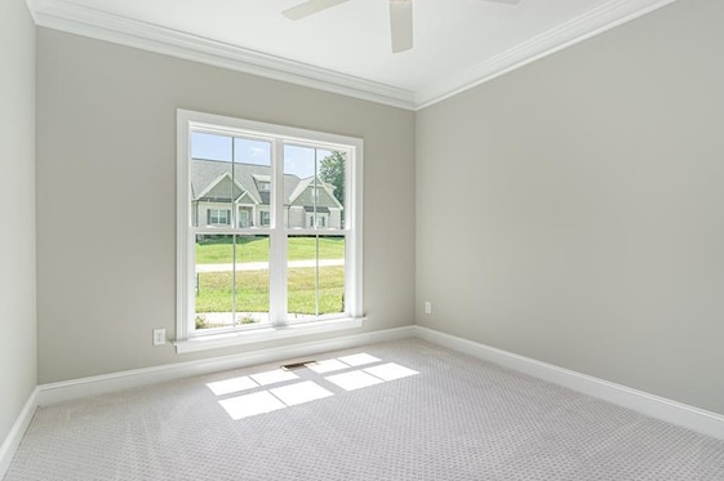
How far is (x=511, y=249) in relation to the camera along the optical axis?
130 inches

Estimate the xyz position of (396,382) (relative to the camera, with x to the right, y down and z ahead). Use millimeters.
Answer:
(262, 1076, 2993)

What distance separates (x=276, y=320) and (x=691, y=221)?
305cm

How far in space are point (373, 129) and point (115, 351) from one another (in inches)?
116

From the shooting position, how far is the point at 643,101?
8.12ft

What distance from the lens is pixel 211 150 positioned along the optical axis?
3217mm

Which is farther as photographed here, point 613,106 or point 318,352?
point 318,352

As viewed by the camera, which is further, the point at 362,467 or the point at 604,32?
the point at 604,32

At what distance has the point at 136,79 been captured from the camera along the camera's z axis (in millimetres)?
2826

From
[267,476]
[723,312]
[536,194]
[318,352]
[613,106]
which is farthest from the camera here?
[318,352]

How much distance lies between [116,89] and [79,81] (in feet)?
0.71

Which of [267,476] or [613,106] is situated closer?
[267,476]

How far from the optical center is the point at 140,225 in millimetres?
2849

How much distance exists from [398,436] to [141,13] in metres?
3.16

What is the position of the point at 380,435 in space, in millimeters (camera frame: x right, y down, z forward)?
(99, 1091, 2210)

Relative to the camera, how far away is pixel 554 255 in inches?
118

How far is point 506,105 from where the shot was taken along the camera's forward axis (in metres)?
3.33

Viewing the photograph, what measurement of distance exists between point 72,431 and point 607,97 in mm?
3873

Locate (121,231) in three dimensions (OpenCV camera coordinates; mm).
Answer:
(-1711, -65, 2779)

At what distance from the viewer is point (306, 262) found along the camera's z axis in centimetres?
374

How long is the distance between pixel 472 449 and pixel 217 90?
3086 millimetres

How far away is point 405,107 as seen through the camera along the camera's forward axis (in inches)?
166

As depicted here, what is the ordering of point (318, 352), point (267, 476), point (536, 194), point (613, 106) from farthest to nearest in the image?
point (318, 352)
point (536, 194)
point (613, 106)
point (267, 476)
